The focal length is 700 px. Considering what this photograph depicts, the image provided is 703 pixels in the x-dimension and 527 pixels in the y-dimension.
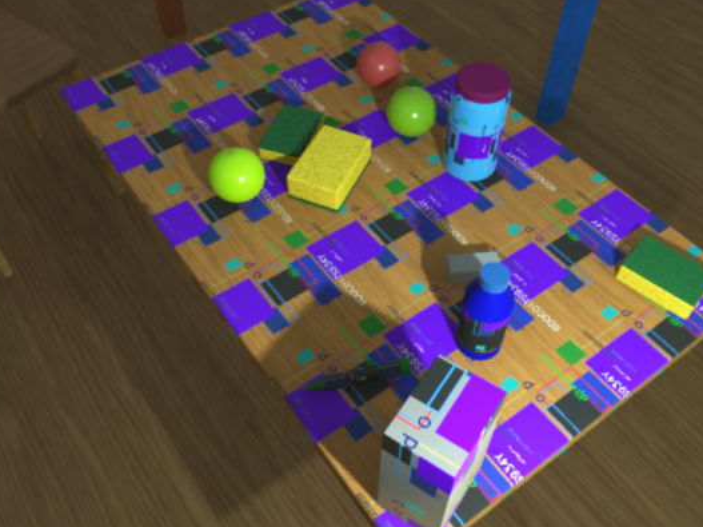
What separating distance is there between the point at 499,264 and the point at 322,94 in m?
0.49

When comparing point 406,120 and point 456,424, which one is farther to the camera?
point 406,120

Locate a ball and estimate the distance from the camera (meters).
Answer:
(378,64), 1.015 meters

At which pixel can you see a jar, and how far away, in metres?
(476,120), 0.853 metres

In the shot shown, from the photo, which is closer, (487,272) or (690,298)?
(487,272)

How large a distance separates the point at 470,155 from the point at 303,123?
242 millimetres

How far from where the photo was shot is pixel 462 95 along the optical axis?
2.765 feet

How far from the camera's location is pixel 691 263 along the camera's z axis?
31.92 inches

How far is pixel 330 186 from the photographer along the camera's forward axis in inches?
34.69

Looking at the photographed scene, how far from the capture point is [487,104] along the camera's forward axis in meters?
0.84

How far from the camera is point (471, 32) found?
2537 millimetres

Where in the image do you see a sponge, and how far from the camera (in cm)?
(330,168), 90.0 cm

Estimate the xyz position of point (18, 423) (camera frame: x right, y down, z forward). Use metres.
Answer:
(-0.753, 0.362, 1.591)

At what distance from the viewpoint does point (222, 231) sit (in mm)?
887

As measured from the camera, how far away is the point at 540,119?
2.21 metres

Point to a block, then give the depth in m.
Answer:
[467, 266], 0.819 m

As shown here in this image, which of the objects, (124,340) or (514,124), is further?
(124,340)

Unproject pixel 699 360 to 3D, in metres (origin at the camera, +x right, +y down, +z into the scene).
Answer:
(0.849, 0.237, 1.679)

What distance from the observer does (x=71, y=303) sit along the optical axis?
1.80 m

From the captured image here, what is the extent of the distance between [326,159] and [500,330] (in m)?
0.34

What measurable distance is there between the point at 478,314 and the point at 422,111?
35.9 centimetres
